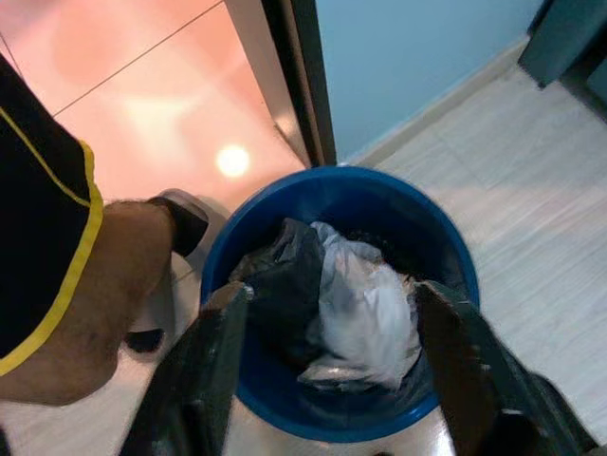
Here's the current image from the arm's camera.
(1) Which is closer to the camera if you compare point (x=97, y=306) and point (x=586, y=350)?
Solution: point (x=97, y=306)
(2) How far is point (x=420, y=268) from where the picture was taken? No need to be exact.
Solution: 22 inches
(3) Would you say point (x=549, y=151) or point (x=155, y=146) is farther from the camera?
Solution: point (x=155, y=146)
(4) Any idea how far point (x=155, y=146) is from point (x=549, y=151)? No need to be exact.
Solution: 32 inches
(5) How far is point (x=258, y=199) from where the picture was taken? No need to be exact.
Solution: 19 inches
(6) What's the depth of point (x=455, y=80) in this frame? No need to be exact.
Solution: 27 inches
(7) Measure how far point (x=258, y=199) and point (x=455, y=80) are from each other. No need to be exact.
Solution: 18 inches
